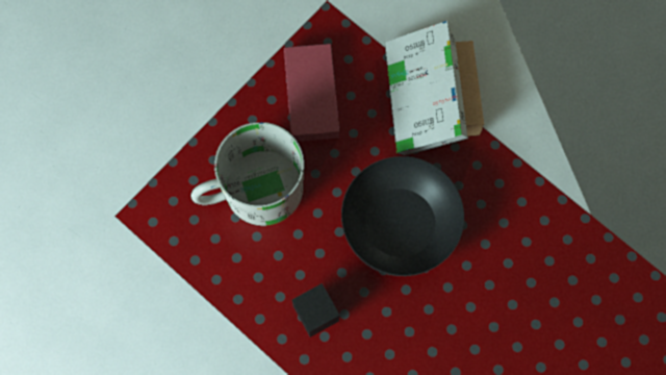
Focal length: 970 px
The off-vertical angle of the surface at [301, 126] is 90 degrees.
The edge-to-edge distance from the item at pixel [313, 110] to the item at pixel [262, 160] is 20 mm.
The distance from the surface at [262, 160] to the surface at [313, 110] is 86 mm.
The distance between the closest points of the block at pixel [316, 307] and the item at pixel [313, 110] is 185 mm.
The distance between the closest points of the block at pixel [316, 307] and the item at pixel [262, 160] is 95 mm.
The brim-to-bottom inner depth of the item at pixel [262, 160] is 90 mm.
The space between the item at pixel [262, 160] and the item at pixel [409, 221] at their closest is 50 mm.
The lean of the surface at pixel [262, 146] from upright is 3 degrees.
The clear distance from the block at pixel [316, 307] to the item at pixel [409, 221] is 52 mm.
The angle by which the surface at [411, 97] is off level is 34 degrees.
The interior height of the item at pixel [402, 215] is 36 mm.
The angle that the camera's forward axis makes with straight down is 16 degrees.
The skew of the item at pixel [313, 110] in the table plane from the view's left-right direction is 85 degrees.
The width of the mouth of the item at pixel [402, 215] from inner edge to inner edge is 139 mm.
